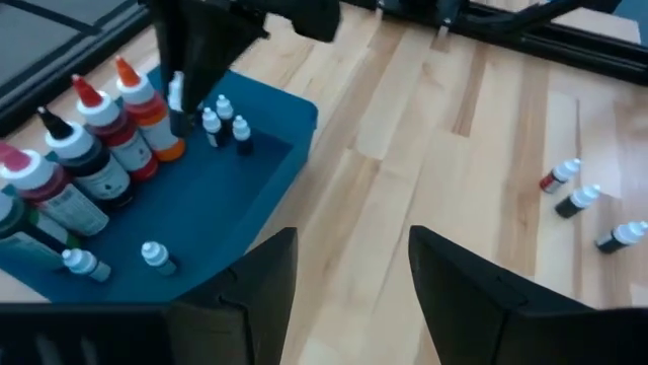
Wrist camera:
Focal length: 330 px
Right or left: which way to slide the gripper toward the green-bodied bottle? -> The answer is left.
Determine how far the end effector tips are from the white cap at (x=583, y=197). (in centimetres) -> It measures 32.7 cm.
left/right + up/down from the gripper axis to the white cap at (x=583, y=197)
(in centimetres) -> It's 24.6 cm right and 6.6 cm down in the gripper's frame.
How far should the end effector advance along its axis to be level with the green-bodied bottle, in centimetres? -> About 12.2 cm along the axis.
